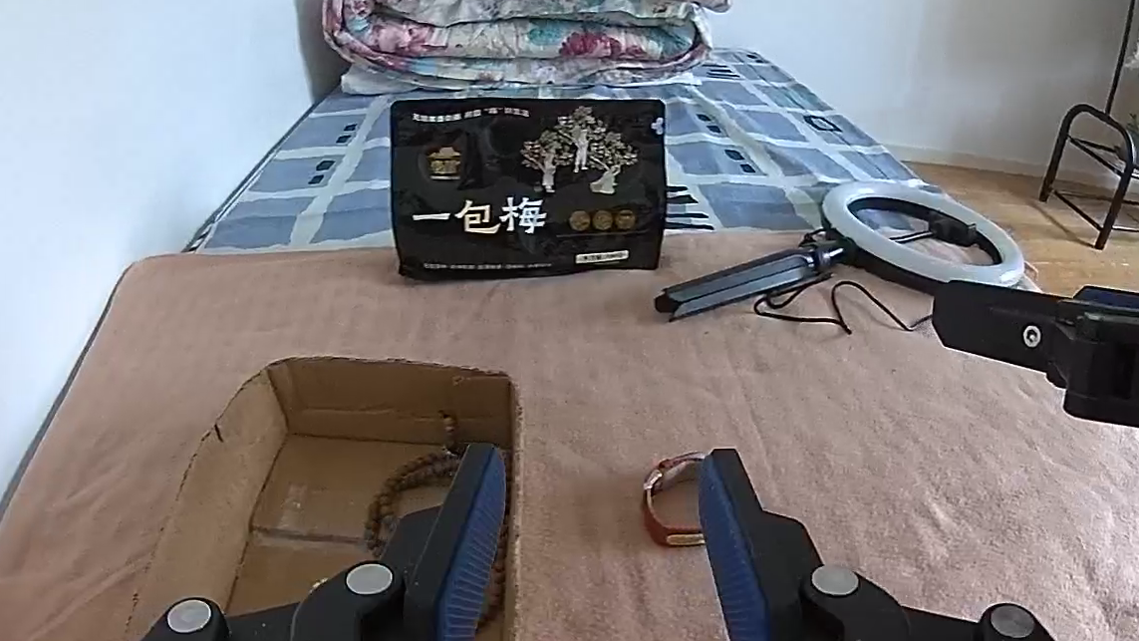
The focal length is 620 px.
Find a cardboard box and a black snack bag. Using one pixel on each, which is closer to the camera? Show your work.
Cardboard box: at (282, 480), depth ≈ 33.4 cm
Black snack bag: at (497, 183), depth ≈ 50.7 cm
Depths: 33.4 < 50.7
Answer: cardboard box
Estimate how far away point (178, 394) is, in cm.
38.7
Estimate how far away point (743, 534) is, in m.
0.095
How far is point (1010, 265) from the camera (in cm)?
56.4
